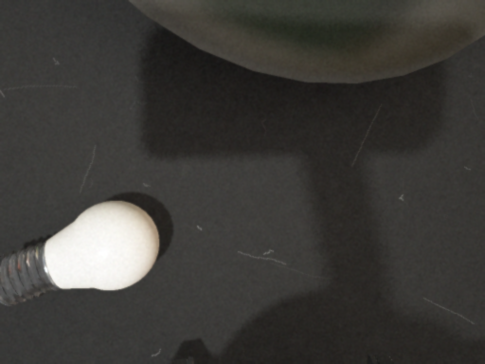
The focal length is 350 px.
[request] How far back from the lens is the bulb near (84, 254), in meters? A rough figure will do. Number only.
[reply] 0.07
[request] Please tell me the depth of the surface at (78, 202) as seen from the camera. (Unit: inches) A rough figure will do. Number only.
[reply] 4
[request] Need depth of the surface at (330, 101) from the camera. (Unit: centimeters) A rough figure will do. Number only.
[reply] 10
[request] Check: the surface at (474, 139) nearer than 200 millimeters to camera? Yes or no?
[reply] Yes.
